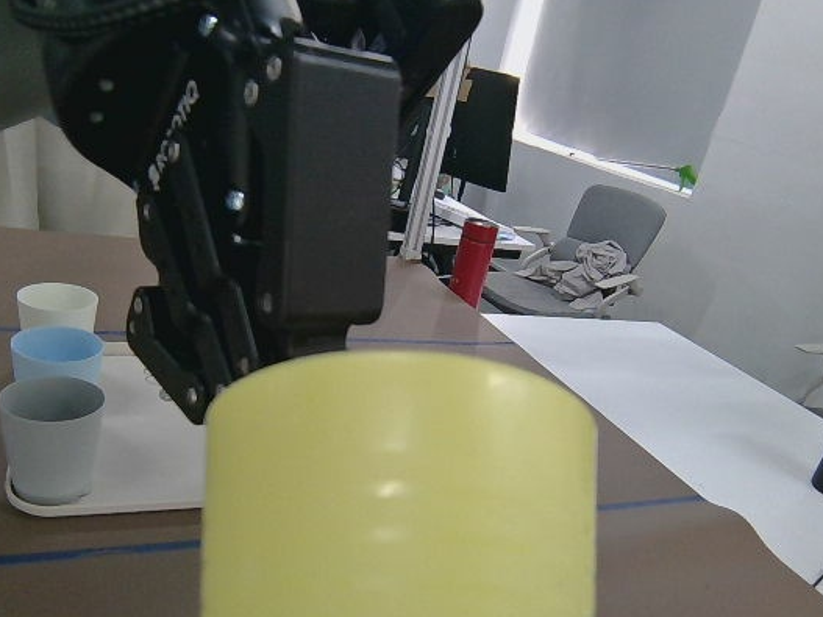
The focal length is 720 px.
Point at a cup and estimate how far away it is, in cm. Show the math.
Position in the image: (60, 477)
Edges: (50, 377), (50, 503)
Apparent span = 503 - 377 = 126 px
True span ~ 10.1 cm
Distance = focal length * true span / apparent span = 720 * 10.1 / 126 = 57.7 cm
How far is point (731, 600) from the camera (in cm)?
63.8
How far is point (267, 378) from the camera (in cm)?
13.9
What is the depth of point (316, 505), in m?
0.13
